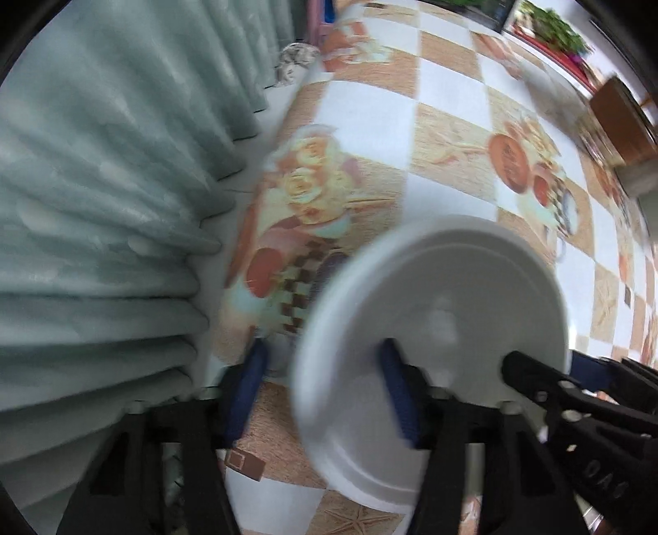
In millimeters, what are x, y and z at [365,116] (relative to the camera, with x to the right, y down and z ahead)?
(28, -112, 144)

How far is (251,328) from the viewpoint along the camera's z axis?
5.19 inches

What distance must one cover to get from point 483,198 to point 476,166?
0.081 ft

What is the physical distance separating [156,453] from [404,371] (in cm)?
9.1

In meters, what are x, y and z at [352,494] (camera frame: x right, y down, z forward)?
(0.011, 0.084, 0.074)

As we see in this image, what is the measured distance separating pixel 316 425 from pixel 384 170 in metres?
0.14

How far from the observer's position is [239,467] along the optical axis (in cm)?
12.2

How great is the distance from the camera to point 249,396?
0.09 m

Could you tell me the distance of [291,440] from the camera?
4.90 inches

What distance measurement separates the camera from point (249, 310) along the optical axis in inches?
5.24

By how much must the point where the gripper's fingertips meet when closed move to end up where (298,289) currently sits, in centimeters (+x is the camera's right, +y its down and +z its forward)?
(-1.3, -3.1, 0.2)

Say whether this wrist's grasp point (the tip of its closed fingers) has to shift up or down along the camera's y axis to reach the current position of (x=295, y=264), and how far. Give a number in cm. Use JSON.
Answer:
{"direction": "up", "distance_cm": 4.4}

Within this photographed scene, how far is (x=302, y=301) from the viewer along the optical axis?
0.13m

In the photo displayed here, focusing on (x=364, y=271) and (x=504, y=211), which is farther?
(x=504, y=211)

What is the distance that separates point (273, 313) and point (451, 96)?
21.5cm

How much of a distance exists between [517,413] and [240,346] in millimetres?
133

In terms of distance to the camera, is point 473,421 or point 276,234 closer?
point 473,421

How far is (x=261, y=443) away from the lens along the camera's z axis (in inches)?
4.91

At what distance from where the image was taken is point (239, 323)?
13.2 cm

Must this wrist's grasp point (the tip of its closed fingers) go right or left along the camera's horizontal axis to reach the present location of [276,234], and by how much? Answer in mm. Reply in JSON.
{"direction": "left", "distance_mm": 26}

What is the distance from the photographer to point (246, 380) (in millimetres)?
86

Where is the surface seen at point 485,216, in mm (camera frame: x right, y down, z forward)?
(103, -42, 135)

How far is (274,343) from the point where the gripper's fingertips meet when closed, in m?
0.03

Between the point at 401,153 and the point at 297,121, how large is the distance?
0.237ft
